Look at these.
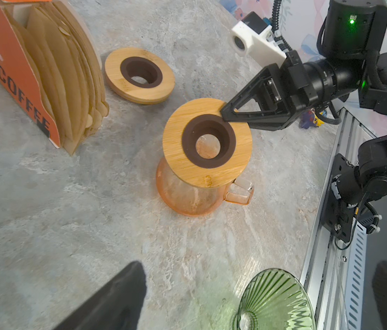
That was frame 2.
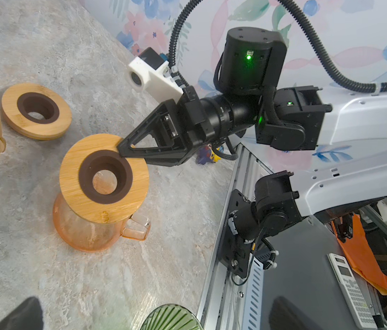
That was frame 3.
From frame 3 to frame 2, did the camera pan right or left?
Left

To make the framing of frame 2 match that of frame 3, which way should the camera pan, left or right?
Right

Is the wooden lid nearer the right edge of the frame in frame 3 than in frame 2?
No

